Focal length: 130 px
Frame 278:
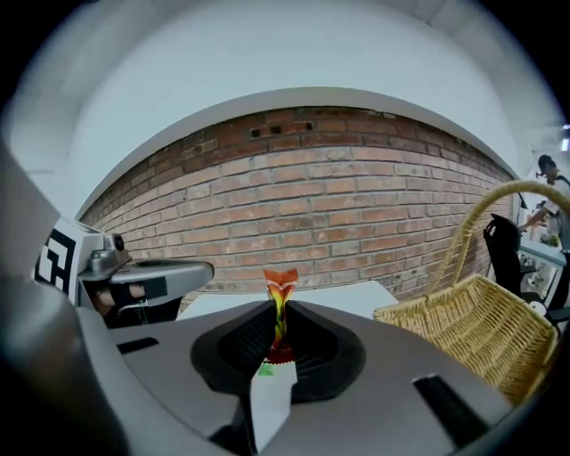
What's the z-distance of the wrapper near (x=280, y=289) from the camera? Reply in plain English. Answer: Roughly 122 mm.
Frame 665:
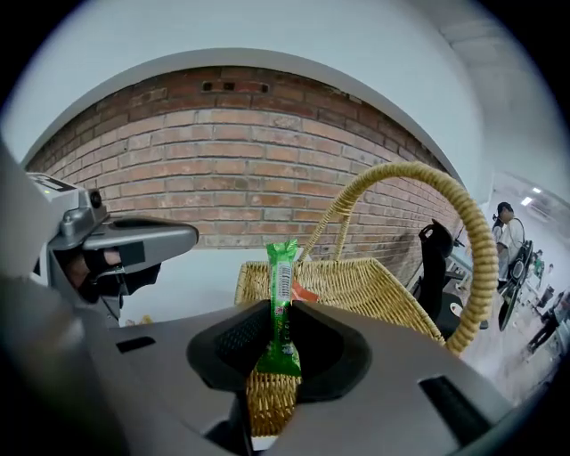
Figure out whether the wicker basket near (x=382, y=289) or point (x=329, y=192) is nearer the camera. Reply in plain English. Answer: Pretty sure it's the wicker basket near (x=382, y=289).
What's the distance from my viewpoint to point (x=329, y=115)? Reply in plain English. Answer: The depth is 401 mm.
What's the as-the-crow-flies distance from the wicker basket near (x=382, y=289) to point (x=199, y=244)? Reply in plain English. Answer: Around 613 mm, point to point.
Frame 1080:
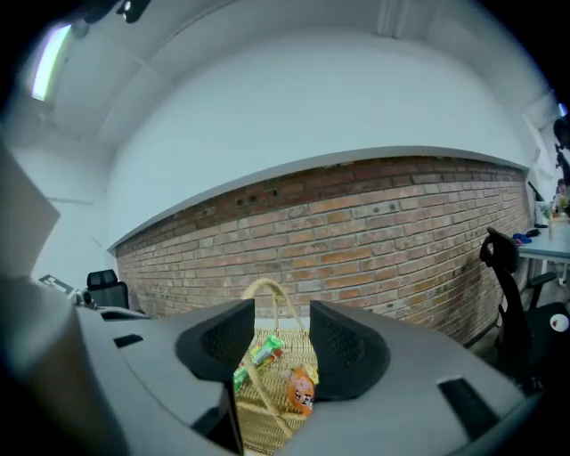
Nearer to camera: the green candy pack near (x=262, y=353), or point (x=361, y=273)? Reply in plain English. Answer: The closer one is the green candy pack near (x=262, y=353).
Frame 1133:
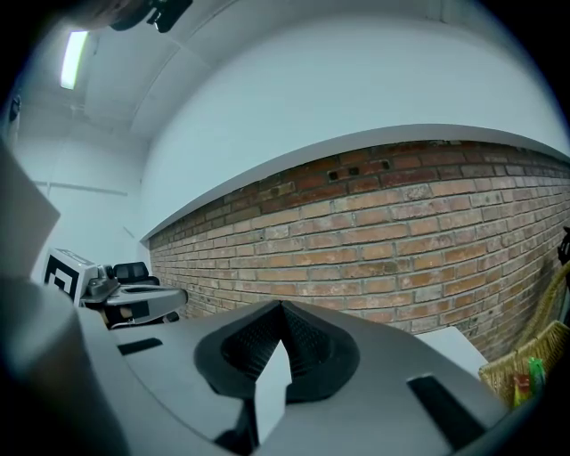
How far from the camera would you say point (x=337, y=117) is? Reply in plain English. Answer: It's roughly 316 mm from the lens.
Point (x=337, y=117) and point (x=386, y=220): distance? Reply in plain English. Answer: 363 mm or so.
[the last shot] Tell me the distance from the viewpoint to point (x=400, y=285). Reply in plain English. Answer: I'd say 356 mm.
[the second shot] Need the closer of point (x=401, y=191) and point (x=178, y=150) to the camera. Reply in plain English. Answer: It's point (x=178, y=150).
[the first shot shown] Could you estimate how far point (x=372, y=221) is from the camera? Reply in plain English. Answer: Looks like 464 mm.
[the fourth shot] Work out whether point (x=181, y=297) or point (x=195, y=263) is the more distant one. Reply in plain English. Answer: It would be point (x=195, y=263).
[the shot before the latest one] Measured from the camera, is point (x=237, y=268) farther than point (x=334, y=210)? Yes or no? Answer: yes
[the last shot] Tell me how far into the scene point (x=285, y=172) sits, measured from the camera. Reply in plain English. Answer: It's roughly 543 mm from the lens.
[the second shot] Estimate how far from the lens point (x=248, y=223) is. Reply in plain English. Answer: 533 mm or so.
